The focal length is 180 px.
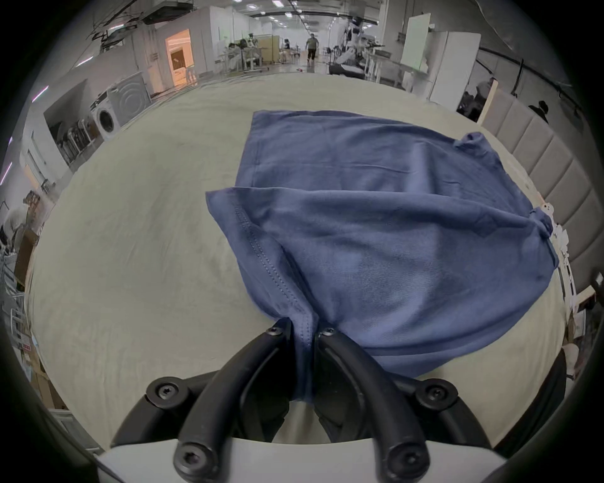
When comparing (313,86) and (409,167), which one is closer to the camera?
(409,167)

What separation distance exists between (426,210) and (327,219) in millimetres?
99

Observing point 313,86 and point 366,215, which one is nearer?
point 366,215

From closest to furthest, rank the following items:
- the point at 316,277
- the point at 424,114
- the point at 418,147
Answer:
1. the point at 316,277
2. the point at 418,147
3. the point at 424,114

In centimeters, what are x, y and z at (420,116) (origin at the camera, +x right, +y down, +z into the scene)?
(30.4, -32.4, 32.0)

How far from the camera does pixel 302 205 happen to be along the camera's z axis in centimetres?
15.1

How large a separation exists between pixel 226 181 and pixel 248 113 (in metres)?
0.19

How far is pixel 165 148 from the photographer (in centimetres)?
19.4

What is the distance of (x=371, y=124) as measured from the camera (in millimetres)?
218

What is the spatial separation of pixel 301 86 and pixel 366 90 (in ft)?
0.70

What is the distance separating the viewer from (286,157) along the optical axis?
0.18 meters

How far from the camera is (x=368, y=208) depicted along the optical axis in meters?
0.15

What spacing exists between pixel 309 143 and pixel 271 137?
4.6 centimetres

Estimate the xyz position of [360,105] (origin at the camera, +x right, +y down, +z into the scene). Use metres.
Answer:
(0.123, -0.287, 0.292)

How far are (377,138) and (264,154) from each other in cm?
15.2

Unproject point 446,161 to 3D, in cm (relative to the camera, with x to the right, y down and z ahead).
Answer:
(22.1, -12.4, 19.8)

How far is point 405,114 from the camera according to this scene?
301mm

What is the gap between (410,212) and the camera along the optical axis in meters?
0.15

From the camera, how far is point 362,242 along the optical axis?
0.15 meters

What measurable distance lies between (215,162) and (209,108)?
25.2cm

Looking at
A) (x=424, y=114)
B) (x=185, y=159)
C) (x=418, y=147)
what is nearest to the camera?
(x=185, y=159)

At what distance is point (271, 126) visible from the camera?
201mm

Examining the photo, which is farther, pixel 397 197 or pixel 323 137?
pixel 323 137
